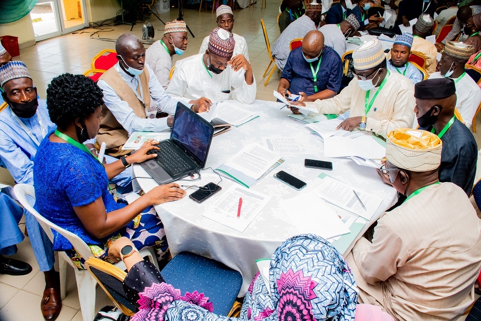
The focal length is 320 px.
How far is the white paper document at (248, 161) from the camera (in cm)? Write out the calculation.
Opposite edges: (223, 164), (280, 157)
Real size across the view ≈ 37.2 cm
Size in pixels = √((280 − 223)² + (164 − 157)²) = 57 px
Distance from the camera = focal length × real size / size in pixels = 320 × 37.2 / 57 = 208.8 cm
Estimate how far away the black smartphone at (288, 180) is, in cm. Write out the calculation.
Opposite edges: (276, 172), (304, 187)
Real size across the view ≈ 18.8 cm
Size in pixels = √((304 − 276)² + (187 − 172)²) = 32 px
Distance from the camera = focal length × real size / size in pixels = 320 × 18.8 / 32 = 188.0 cm
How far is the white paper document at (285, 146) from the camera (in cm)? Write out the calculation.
Opposite edges: (266, 145), (312, 145)
Real size across the view ≈ 33.1 cm
Size in pixels = 312 − 266 = 46 px
Distance from the camera = focal length × real size / size in pixels = 320 × 33.1 / 46 = 230.3 cm
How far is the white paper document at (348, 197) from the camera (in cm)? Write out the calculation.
Opposite edges: (319, 184), (376, 210)
Real size across the view ≈ 35.8 cm
Size in pixels = √((376 − 319)² + (210 − 184)²) = 63 px
Distance from the camera = focal length × real size / size in pixels = 320 × 35.8 / 63 = 181.8 cm
